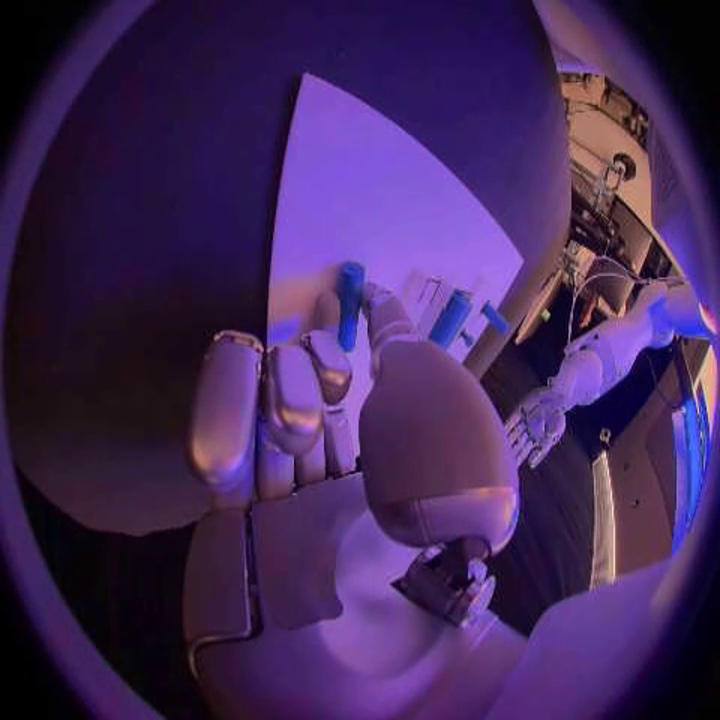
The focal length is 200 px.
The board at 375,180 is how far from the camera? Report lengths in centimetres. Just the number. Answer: 9.4
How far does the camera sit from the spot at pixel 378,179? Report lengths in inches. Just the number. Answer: 3.7
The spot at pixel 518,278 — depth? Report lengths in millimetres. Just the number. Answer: 313
